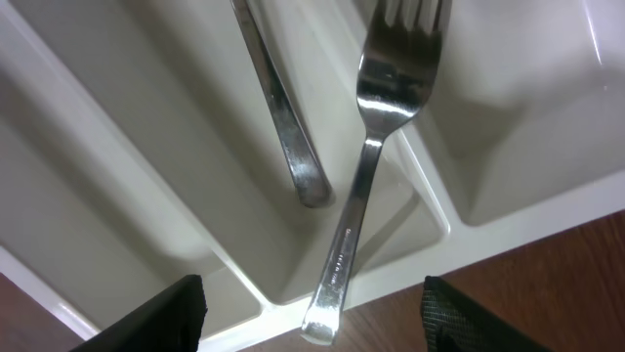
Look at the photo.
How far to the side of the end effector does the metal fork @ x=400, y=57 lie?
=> right by 3.0 cm
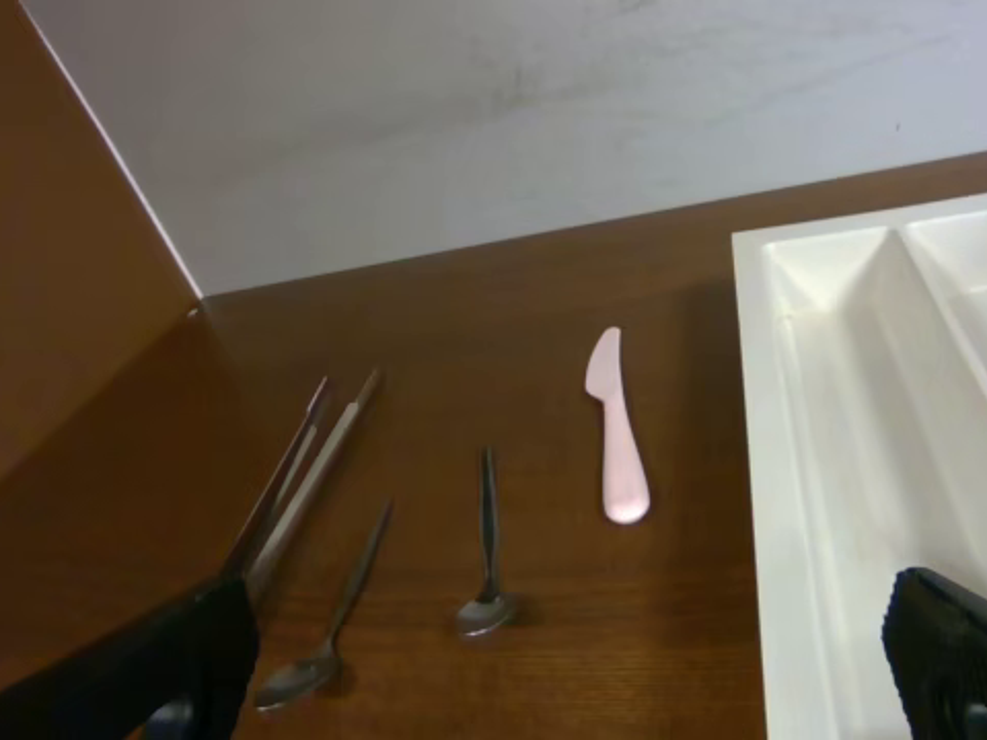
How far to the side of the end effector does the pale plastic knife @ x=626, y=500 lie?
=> right by 2.4 cm
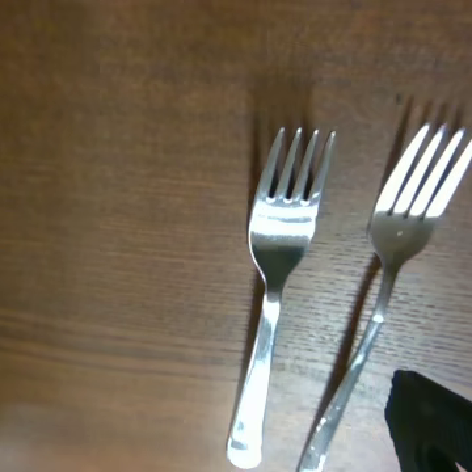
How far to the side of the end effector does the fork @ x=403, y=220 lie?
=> right by 8.9 cm
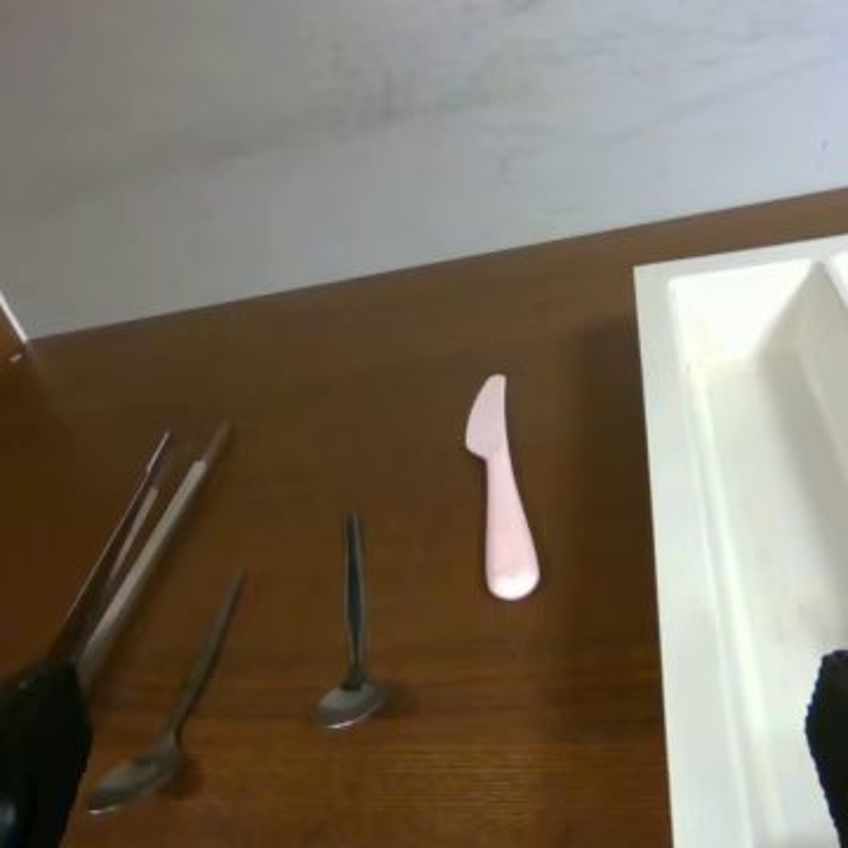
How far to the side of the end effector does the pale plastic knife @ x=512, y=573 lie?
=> right by 2.4 cm
